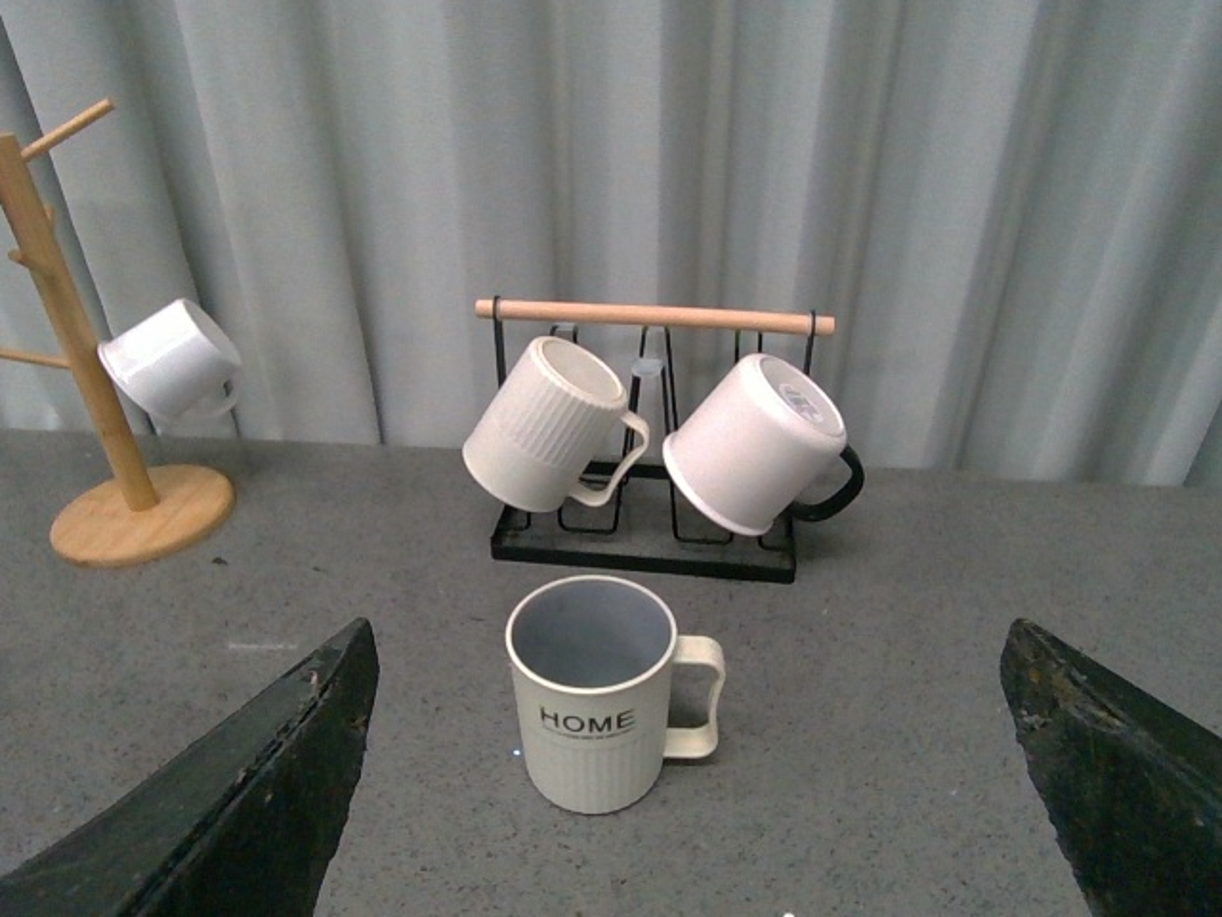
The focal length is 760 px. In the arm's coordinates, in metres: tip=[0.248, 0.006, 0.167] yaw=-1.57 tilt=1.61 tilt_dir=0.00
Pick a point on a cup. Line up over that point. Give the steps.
Cup: pixel (596, 644)
Going straight down, the gripper lands: below the image
Offset right in the image ≈ -0.024 m
Offset up in the image ≈ 0.255 m
Image right, in the arm's axes = (cos(yaw), sin(yaw)) = (cos(-1.57), sin(-1.57)) = (0.001, -1.000)
Image up, in the arm's axes = (-sin(yaw), cos(yaw)) = (1.000, 0.001)
Move = offset right * image right + offset up * image up = -0.024 * (0.001, -1.000) + 0.255 * (1.000, 0.001) = (0.255, 0.024) m
Goal = tip + move = (0.248, 0.006) + (0.255, 0.024) = (0.503, 0.030) m
Length of the move = sqrt(0.255^2 + 0.024^2) = 0.256 m
Lined up already (within 0.02 m)? 0.256 >= 0.02, so no
